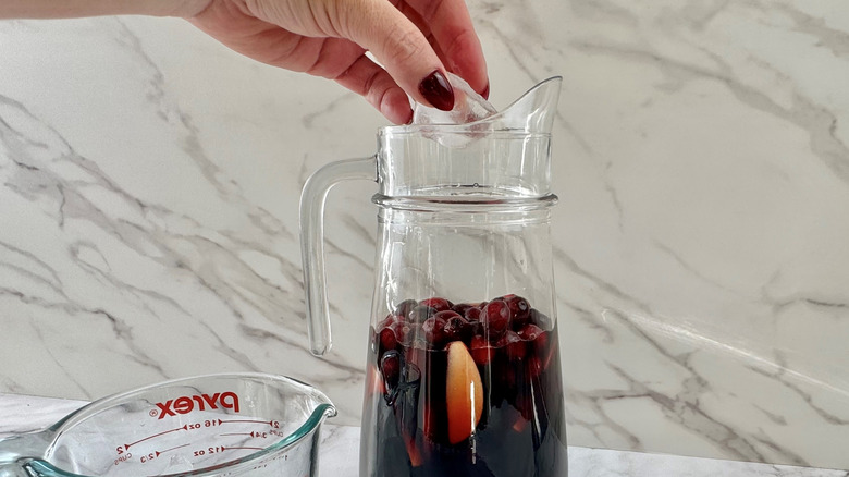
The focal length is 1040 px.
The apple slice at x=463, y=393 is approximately 18 mm in width.
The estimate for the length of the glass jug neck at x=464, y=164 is 85 mm.
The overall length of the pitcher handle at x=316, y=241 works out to 104 mm.
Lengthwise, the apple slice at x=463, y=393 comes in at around 48 mm.
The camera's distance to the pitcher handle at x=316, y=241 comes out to 575 mm.
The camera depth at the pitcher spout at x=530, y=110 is 523 mm.
